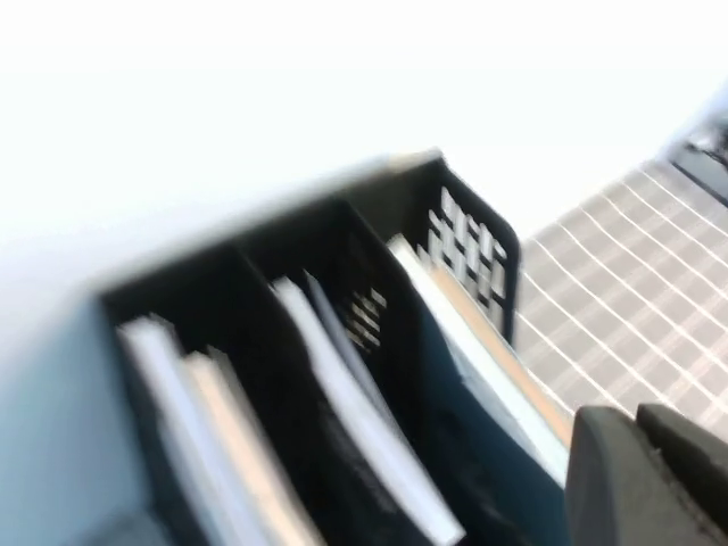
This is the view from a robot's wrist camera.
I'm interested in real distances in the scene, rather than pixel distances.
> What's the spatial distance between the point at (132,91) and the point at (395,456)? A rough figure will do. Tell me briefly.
22 centimetres
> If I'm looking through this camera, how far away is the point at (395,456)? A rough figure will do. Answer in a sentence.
Its depth is about 35 centimetres.
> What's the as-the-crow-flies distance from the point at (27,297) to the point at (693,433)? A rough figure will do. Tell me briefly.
About 34 centimetres, straight-line.
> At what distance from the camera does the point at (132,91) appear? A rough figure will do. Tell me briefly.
Looks like 32 centimetres.
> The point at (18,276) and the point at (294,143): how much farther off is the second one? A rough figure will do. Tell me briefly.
Around 7 centimetres, I think.
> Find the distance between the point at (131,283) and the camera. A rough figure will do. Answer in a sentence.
It's roughly 38 centimetres from the lens.
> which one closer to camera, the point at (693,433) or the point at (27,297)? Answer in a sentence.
The point at (693,433) is the nearer one.
